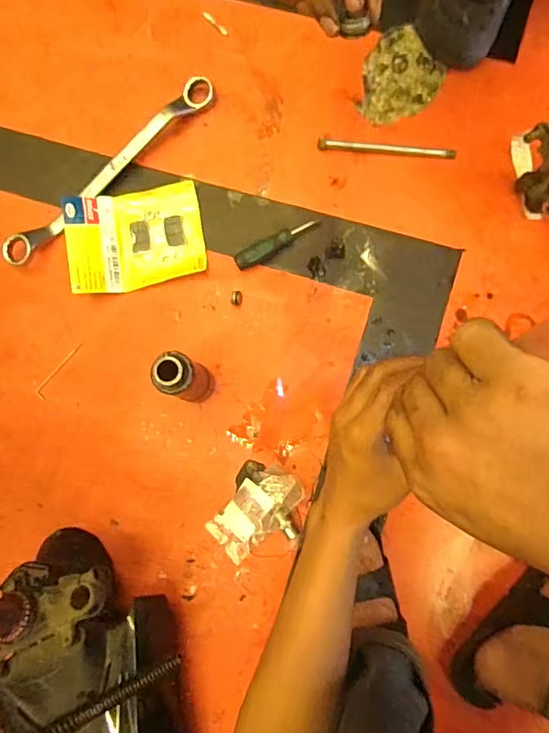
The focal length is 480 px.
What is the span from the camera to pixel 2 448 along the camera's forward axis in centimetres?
69.4

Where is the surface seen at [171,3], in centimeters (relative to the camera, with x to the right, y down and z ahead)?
(-16.5, -58.4, 77.1)

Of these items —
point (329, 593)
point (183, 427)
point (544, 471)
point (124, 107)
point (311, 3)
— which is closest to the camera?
point (544, 471)

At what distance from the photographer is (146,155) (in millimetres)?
726

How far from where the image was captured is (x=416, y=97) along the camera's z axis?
739 mm

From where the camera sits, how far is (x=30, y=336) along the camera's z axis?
0.72 metres

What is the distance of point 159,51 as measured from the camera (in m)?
0.76

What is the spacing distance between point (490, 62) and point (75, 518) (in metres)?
0.92

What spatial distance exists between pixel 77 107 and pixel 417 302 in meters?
0.61

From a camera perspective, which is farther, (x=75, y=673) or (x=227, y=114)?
(x=227, y=114)

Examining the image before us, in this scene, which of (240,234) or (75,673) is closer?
(75,673)

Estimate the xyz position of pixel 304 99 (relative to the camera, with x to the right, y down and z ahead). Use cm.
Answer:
(4.6, -40.8, 73.0)

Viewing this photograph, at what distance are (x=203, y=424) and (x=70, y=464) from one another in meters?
0.20

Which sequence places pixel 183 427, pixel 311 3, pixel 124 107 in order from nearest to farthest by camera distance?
pixel 311 3 → pixel 183 427 → pixel 124 107

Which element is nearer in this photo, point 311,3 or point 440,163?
point 311,3

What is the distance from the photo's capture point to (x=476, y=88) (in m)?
0.73

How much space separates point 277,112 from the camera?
2.405 ft

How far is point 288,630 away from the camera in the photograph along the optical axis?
1.284 ft

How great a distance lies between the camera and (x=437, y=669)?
62.1 cm

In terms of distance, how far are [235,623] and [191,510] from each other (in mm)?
160

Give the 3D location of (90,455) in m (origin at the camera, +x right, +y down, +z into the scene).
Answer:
(-0.265, 0.128, 0.691)

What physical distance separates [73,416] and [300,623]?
18.24 inches

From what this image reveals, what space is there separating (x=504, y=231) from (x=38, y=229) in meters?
0.69
